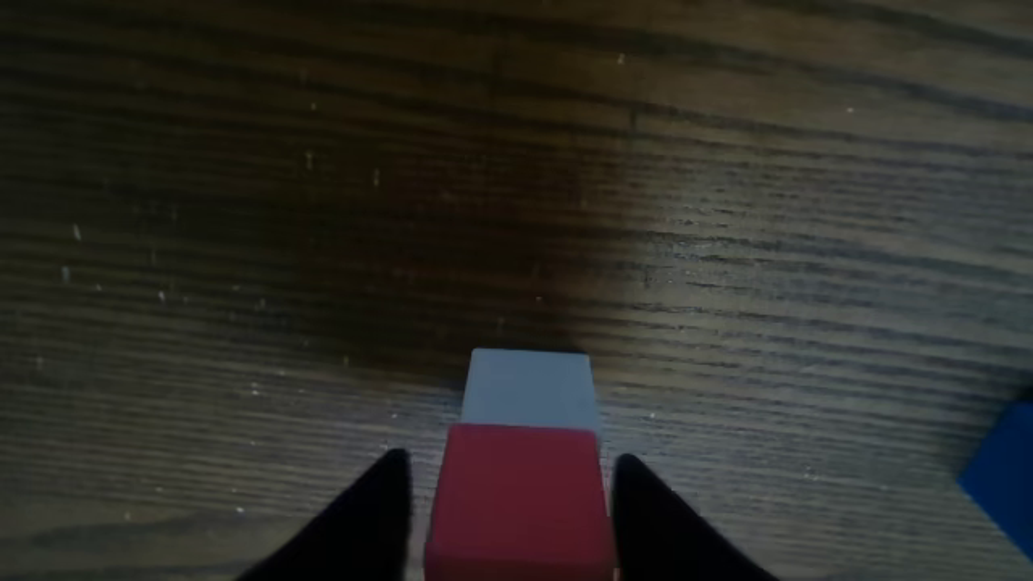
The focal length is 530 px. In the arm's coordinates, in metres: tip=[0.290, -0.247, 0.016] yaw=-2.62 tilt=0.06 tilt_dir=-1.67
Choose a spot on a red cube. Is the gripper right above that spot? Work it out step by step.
Red cube: pixel (522, 530)
Spot straight below the gripper: (509, 396)
Offset right in the image ≈ 0.003 m
Offset up in the image ≈ 0.013 m (measured parallel to the ground, though from here the point appears below the landing spot)
Image right, in the arm's axes = (cos(yaw), sin(yaw)) = (cos(-2.62), sin(-2.62)) = (-0.867, -0.498)
Image up, in the arm's axes = (-sin(yaw), cos(yaw)) = (0.498, -0.867)
Move = offset right × image right + offset up × image up = 0.003 × (-0.867, -0.498) + 0.013 × (0.498, -0.867) = (0.004, -0.013) m
Target = tip + move = (0.290, -0.247) + (0.004, -0.013) = (0.294, -0.260) m
Length of the move = √(0.004² + (-0.013)²) = 0.014 m
Lined up (within 0.02 m)? 0.014 < 0.02, so yes
